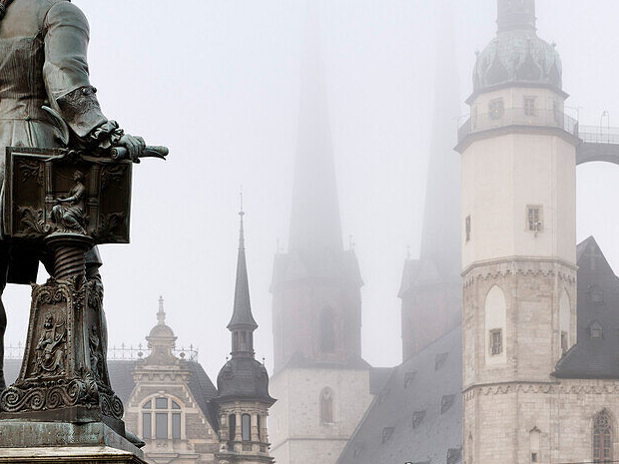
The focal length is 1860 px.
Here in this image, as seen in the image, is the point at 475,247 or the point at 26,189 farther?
the point at 475,247

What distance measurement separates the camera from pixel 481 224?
7641 cm

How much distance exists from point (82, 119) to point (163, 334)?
6792 centimetres

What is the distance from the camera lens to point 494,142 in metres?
76.6

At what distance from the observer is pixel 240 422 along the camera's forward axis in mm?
73833

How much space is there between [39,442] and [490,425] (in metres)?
70.4

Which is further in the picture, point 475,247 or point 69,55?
point 475,247

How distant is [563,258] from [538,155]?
4.46 metres

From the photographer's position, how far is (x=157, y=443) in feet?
237

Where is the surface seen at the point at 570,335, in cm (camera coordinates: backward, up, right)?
(-7740, -430, 1082)

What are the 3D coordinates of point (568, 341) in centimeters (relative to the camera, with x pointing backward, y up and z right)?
(-7715, -454, 1071)

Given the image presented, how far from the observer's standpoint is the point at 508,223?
75556mm

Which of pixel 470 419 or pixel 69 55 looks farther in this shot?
pixel 470 419

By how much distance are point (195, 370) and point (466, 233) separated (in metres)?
12.8

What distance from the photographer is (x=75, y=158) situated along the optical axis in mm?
5955

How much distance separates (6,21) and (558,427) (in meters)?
70.2

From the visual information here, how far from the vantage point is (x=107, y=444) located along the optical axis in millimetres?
5868

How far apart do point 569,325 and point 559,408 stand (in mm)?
3873

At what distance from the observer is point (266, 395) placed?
75.1 meters

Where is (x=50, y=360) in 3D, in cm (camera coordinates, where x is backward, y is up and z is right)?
(-591, -41, -82)

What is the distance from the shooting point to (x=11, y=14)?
636 centimetres
